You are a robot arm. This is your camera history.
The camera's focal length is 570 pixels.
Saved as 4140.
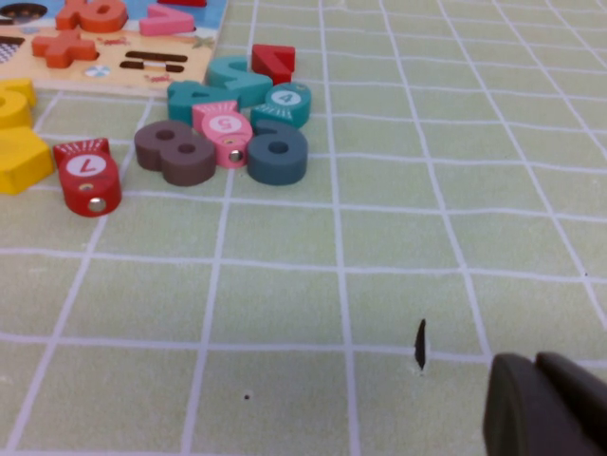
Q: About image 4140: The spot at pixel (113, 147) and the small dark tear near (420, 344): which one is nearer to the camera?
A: small dark tear near (420, 344)
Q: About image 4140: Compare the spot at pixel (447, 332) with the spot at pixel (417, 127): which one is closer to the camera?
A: spot at pixel (447, 332)
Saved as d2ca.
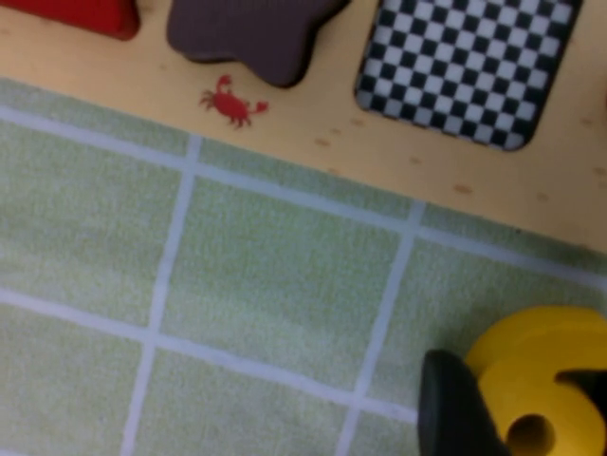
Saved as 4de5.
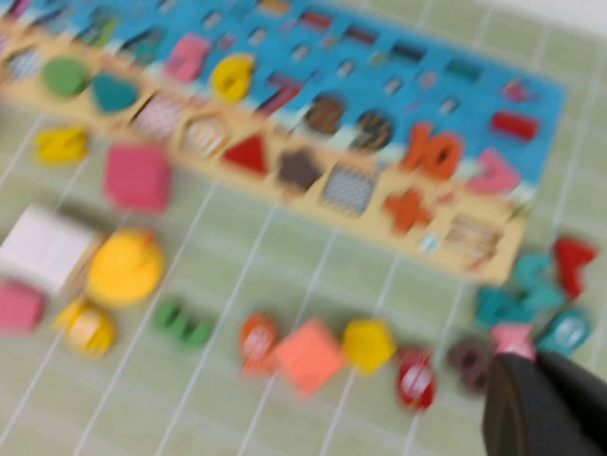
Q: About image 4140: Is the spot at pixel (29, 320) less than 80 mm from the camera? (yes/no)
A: No.
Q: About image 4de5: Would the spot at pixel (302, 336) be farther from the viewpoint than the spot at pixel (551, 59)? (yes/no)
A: No.
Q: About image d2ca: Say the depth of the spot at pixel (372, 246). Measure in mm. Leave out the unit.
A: 134
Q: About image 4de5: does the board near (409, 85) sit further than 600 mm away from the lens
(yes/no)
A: No.
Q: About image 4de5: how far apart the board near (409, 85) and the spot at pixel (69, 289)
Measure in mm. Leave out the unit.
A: 301
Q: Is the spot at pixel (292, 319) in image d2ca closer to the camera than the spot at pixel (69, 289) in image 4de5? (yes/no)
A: Yes.
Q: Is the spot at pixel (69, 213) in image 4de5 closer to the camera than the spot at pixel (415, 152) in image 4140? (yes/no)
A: No.
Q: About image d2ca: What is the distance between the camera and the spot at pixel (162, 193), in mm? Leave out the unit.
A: 135
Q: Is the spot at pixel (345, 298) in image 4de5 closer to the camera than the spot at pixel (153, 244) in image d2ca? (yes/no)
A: No.
